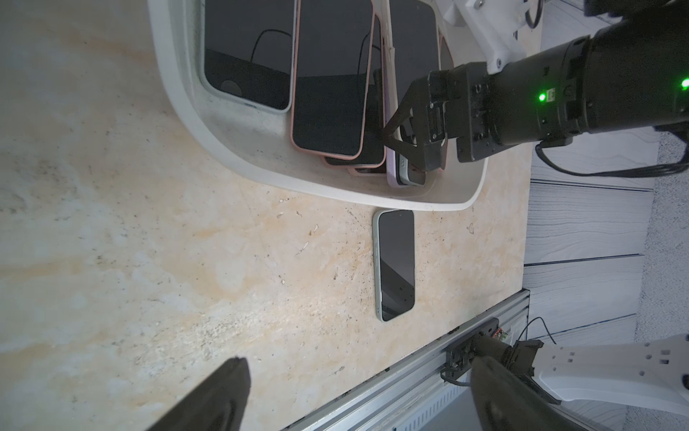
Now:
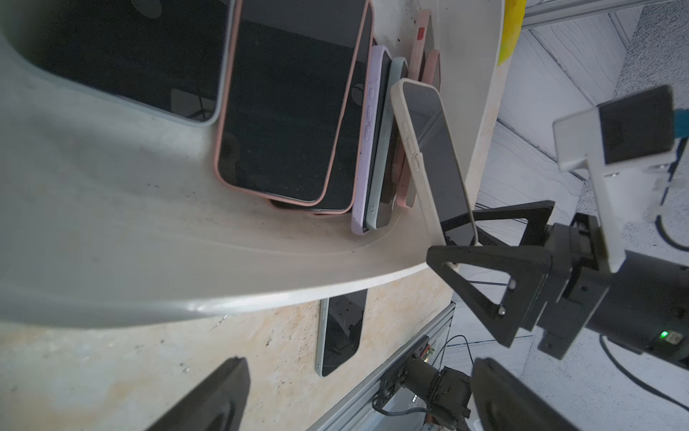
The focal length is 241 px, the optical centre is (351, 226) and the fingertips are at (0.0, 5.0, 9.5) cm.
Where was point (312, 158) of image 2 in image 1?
[349, 125]
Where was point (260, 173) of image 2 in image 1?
[317, 139]
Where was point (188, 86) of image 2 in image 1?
[275, 97]
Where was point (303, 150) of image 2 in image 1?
[343, 120]
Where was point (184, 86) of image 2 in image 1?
[273, 97]
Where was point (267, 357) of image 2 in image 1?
[335, 290]
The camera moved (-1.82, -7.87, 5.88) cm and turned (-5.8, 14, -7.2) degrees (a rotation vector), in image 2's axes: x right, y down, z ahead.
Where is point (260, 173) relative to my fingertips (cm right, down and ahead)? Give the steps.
Match in image 1: (317, 139)
Lens distortion: small
Without the rotation = (317, 139) rotated by (5.8, -14, 7.2) degrees = (265, 96)
Parallax in y = 96 − 173 = -77 px
Pixels from centre = 96 − 226 = -130 px
Depth = (focal length × move down − pixels from centre × move ahead) / parallax = (241 × (-7.87) − (-130) × 5.88) / (-77) = (-1896.67 − (-764.4)) / (-77) = -1132.27 / (-77) = 14.7 cm
Right of the camera ≈ -5.6 cm
Down from the camera ≈ -3.1 cm
From the fingertips = (right, down, depth) − fingertips = (-5.6, -3.1, 14.7) − (0.0, 5.0, 9.5) = (-5.6, -8.1, 5.2) cm
Is that point where the fingertips would close? no
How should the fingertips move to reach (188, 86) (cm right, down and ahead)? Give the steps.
Match in image 1: (275, 97)
Lens distortion: small, but non-square pixels can throw off triangulation
Depth ≈ 12.0 cm
Right of the camera ≈ -8.2 cm
Down from the camera ≈ -6.6 cm
From the fingertips = (right, down, depth) − fingertips = (-8.2, -6.6, 12.0) − (0.0, 5.0, 9.5) = (-8.2, -11.6, 2.5) cm
Is that point where the fingertips would close? no
